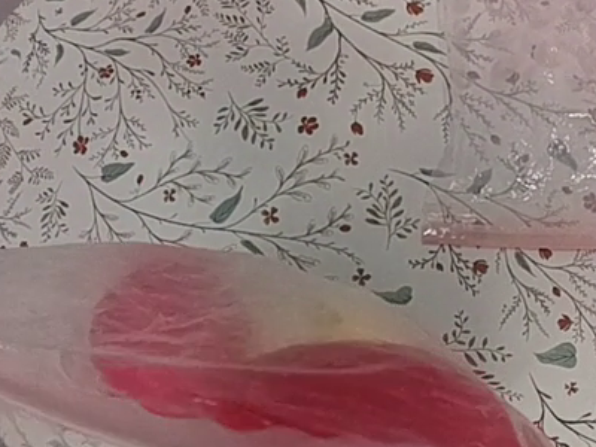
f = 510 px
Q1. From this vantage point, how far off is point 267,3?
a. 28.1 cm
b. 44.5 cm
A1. b

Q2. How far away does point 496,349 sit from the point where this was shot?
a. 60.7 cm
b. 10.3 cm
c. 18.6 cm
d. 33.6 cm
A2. d

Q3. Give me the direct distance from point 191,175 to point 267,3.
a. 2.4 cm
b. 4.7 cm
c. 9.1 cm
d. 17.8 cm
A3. d

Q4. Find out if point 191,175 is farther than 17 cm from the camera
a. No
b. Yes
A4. b

